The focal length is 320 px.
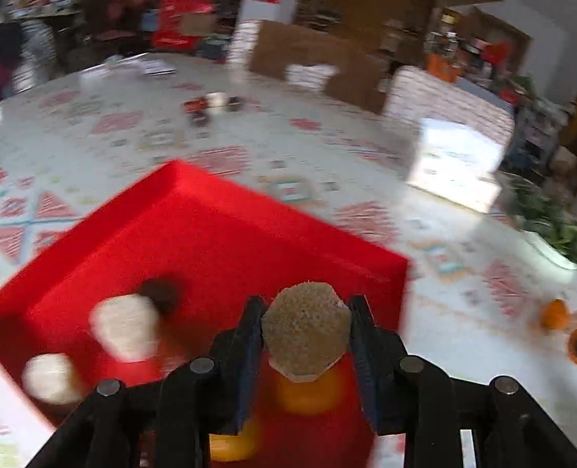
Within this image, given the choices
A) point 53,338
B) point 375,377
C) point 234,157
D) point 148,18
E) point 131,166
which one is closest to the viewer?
point 375,377

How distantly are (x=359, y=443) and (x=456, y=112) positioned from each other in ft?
3.017

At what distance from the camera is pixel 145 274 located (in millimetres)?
216

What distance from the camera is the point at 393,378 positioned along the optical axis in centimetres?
7.3

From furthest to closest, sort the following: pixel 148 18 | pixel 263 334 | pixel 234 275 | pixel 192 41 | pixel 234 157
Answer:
pixel 148 18 > pixel 192 41 > pixel 234 157 > pixel 234 275 > pixel 263 334

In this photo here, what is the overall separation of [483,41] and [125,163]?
3.343 metres

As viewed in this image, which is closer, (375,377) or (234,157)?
(375,377)

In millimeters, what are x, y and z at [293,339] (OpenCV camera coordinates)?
(2, 37, 107)

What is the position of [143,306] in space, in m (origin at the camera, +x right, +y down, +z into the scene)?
(-0.083, 0.042, 0.164)

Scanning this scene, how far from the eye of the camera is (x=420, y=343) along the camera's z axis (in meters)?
0.225

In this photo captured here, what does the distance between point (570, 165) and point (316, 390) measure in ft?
12.908

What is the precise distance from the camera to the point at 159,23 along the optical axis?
2.134m

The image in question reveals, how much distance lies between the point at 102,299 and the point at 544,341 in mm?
412

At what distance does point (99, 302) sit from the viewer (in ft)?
0.614

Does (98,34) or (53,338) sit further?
(98,34)

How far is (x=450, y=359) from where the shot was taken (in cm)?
21.7

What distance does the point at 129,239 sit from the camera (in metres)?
0.235

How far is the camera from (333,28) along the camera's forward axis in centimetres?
317.5

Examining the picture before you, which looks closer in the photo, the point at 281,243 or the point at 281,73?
the point at 281,243

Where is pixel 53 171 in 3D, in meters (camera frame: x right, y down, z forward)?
(-0.263, -0.066, 0.278)

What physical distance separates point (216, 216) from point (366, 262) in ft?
0.451

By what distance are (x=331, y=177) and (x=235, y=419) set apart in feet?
1.140

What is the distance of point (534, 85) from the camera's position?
125.08 inches
